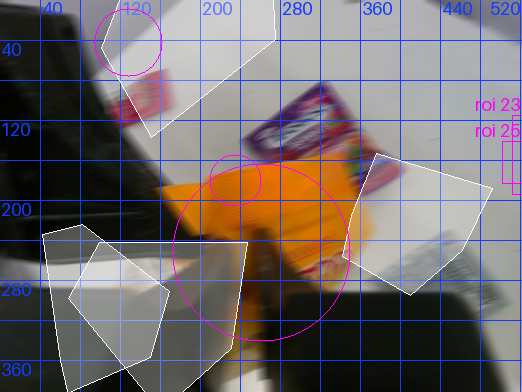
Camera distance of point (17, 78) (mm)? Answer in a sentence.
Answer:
Point (17, 78) lies at roughly 106 millimetres from the camera.
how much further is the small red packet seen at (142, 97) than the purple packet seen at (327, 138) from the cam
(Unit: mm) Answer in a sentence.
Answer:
Relative to the purple packet seen at (327, 138), the small red packet seen at (142, 97) is further back by 133 millimetres.
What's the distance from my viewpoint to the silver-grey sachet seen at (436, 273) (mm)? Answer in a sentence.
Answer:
Along the camera's viewing axis, the silver-grey sachet seen at (436, 273) is 338 millimetres out.
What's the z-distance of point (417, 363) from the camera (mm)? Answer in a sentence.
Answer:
Point (417, 363) sits 31 millimetres from the camera.
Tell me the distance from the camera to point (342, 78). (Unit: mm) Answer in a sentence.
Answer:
The distance between the camera and point (342, 78) comes out to 453 millimetres.
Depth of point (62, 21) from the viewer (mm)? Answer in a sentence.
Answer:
As far as I can tell, point (62, 21) is 129 millimetres from the camera.
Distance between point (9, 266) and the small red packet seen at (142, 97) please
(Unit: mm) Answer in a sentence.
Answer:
Between point (9, 266) and the small red packet seen at (142, 97), the distance is 346 millimetres.
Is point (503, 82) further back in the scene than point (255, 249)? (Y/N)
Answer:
Y
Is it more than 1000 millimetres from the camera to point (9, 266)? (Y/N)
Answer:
N
